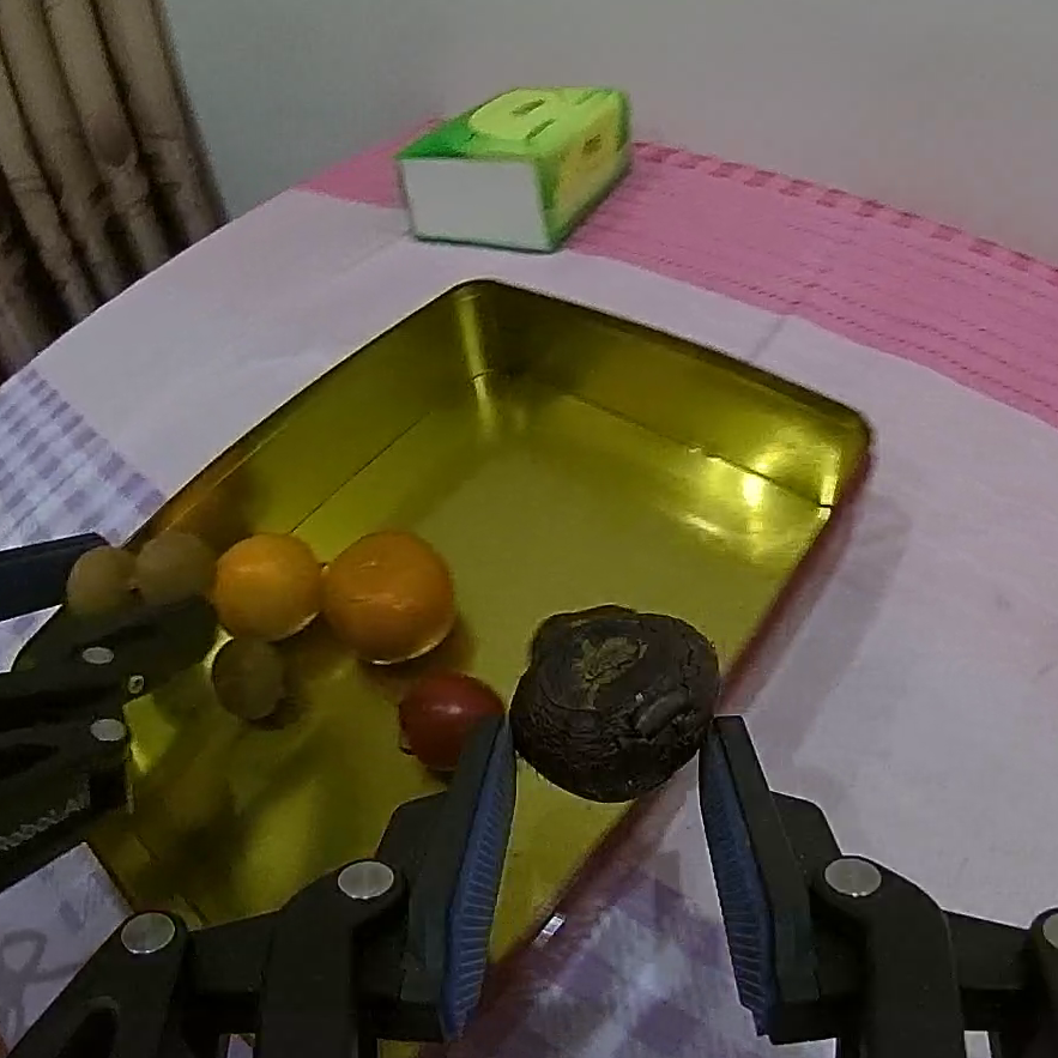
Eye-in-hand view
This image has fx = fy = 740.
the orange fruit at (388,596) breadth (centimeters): 3.9
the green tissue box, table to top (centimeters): 6.4
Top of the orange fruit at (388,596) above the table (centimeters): 3.2
